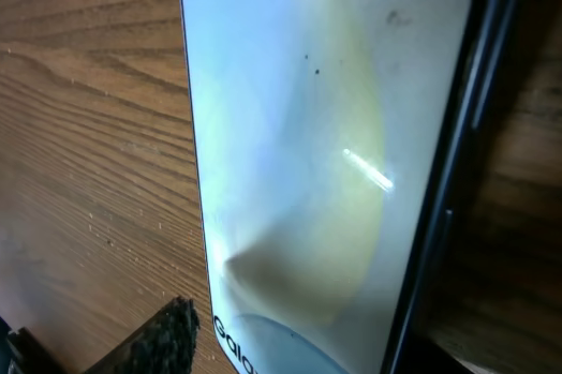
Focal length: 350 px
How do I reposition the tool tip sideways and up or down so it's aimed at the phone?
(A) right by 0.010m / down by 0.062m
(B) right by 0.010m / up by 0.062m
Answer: (B)
